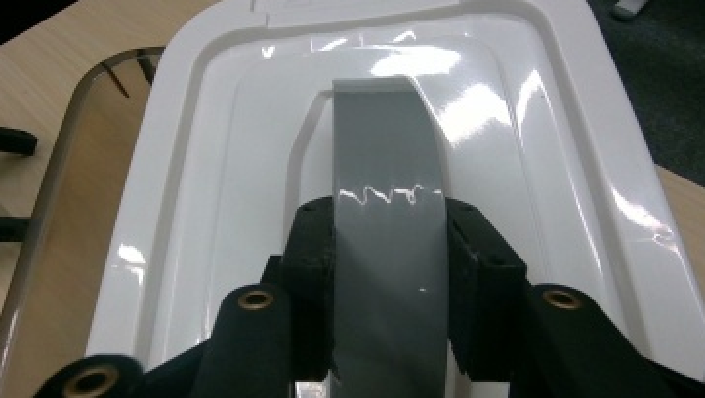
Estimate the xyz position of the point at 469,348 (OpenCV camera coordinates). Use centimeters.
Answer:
(2.1, 2.6, 7.5)

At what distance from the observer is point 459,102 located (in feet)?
0.499

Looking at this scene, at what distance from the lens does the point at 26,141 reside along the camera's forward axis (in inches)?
14.76

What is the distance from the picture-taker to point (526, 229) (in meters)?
0.117

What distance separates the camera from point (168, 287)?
0.415 feet

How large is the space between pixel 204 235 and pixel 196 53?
86mm

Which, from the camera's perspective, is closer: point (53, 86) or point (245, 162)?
point (245, 162)

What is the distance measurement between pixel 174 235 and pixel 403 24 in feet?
0.398

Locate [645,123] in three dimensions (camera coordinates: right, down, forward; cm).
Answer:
(83.2, -21.3, 120.9)

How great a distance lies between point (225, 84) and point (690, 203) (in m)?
0.373

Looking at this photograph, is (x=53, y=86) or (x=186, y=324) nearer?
(x=186, y=324)

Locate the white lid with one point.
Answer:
(227, 164)

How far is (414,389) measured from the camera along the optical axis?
0.255 feet

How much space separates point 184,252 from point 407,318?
0.085 m

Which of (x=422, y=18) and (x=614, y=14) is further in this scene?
(x=614, y=14)

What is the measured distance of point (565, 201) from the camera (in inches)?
4.76

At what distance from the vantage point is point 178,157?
158 mm

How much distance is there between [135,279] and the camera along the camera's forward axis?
0.122 m
